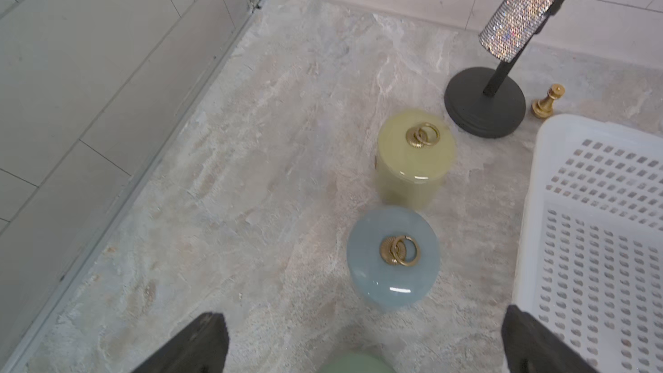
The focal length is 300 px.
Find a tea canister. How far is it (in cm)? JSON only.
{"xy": [416, 152], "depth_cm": 28.9}
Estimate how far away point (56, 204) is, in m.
0.334
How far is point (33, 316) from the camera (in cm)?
30.5
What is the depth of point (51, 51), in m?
0.299
